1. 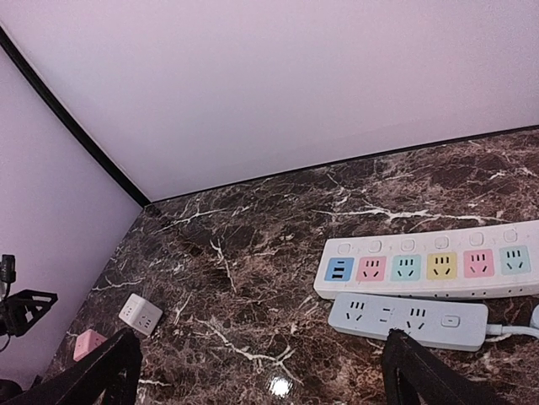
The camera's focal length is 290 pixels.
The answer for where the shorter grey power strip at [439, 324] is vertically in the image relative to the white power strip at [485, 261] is down.
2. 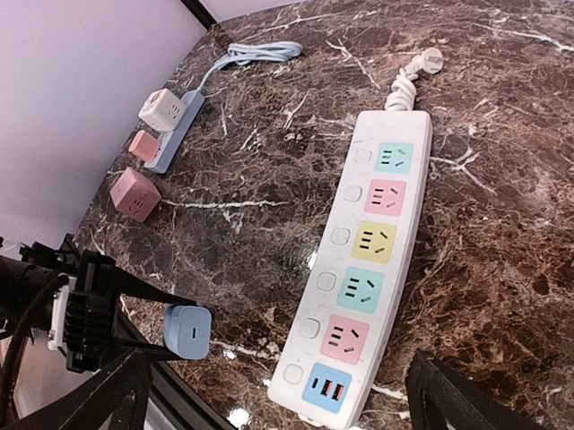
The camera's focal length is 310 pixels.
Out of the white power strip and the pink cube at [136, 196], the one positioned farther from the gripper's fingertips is the pink cube.
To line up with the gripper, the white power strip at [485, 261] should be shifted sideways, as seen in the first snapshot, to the left.
